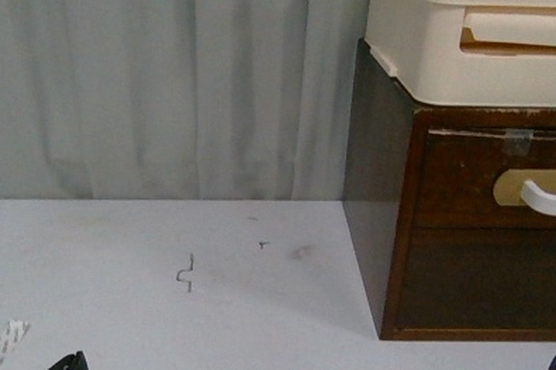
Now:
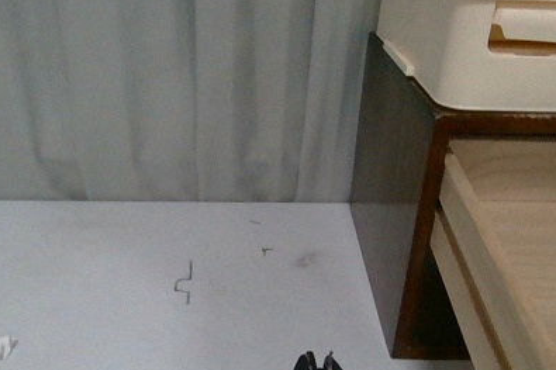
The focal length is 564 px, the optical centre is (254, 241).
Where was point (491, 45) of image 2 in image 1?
[463, 47]
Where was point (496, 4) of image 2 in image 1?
[466, 10]
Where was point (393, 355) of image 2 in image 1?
[381, 337]
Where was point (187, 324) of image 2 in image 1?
[189, 310]
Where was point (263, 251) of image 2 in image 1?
[261, 244]
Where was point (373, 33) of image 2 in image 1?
[362, 38]
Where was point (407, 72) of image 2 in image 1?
[390, 73]
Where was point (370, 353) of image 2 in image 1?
[360, 336]
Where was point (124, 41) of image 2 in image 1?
[129, 47]
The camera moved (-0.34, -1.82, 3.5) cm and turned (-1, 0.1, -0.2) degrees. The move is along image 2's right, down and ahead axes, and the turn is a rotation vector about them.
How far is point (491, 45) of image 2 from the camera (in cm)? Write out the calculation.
In image 1: (463, 47)
Lens distortion: small
With the camera's turn undone = (463, 47) rotated by (1, -0.1, 0.2) degrees = (464, 37)
Parallax in x = 464 - 491 = -27 px
Pixels from centre = 464 - 254 = 210 px
Depth = (focal length · move right - pixels from centre · move ahead) / parallax = (564 · (-0.34) - 210 · 3.5) / (-27) = (-191.76 - 735) / (-27) = -926.76 / (-27) = 34.3 cm
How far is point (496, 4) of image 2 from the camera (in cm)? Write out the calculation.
In image 1: (466, 10)
Lens distortion: small
With the camera's turn undone = (466, 10) rotated by (1, -0.1, 0.2) degrees = (467, -1)
Parallax in x = 467 - 496 = -29 px
Pixels from centre = 467 - 254 = 213 px
Depth = (focal length · move right - pixels from centre · move ahead) / parallax = (564 · (-0.34) - 213 · 3.5) / (-29) = (-191.76 - 745.5) / (-29) = -937.26 / (-29) = 32.3 cm
